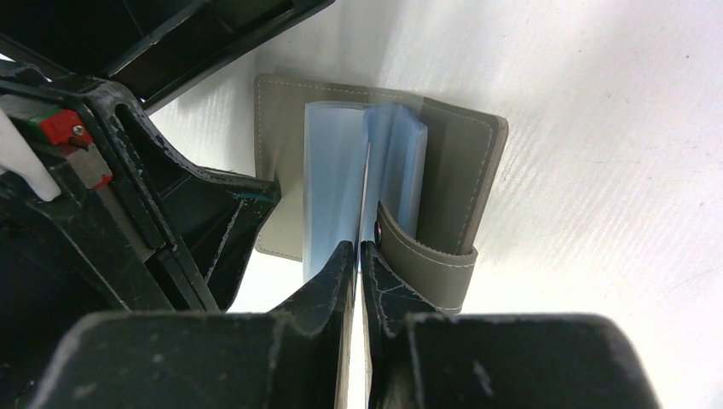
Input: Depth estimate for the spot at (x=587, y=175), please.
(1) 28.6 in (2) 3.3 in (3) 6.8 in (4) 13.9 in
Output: 3
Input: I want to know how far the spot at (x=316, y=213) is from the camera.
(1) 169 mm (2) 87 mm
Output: 1
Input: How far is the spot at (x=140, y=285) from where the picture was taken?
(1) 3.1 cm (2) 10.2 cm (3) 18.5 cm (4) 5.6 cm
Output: 2
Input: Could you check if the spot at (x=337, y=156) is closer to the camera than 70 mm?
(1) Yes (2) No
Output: 2
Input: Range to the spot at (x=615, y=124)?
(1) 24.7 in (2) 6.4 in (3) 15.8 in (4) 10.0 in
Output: 2
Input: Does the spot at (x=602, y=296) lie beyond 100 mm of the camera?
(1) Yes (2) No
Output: 1
